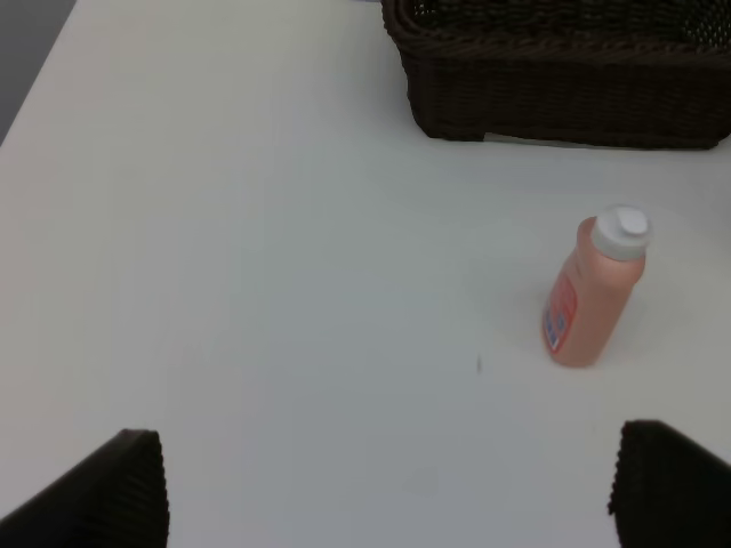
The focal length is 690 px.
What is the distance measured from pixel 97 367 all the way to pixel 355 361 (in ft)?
0.492

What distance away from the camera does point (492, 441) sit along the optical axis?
38.3cm

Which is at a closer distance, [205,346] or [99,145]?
[205,346]

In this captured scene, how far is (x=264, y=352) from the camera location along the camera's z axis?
0.415 meters

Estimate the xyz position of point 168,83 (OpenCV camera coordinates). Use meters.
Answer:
(-0.165, -0.157, 0.567)

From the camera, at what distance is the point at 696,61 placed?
0.439 m

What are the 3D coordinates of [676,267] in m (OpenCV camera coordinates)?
(0.201, -0.007, 0.461)

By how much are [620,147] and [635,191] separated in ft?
0.138

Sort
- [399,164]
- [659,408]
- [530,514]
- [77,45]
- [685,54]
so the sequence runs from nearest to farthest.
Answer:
[530,514], [659,408], [685,54], [399,164], [77,45]

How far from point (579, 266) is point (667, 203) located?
18.1 centimetres

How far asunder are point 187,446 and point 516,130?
1.051ft

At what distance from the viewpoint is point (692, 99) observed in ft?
1.559

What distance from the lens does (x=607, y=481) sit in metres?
0.369

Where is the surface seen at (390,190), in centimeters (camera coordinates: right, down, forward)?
(1.3, -6.4, 50.1)

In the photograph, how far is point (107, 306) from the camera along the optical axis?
432mm

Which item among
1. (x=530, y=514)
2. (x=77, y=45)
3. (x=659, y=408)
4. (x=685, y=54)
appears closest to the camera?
(x=530, y=514)

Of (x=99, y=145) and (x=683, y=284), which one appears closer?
(x=683, y=284)

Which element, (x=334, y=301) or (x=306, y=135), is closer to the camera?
(x=334, y=301)

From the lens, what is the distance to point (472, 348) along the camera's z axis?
0.419 m

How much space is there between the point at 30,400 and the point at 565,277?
0.998 feet

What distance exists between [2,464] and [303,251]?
8.31 inches

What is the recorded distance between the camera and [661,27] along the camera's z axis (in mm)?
599

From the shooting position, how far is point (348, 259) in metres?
0.461
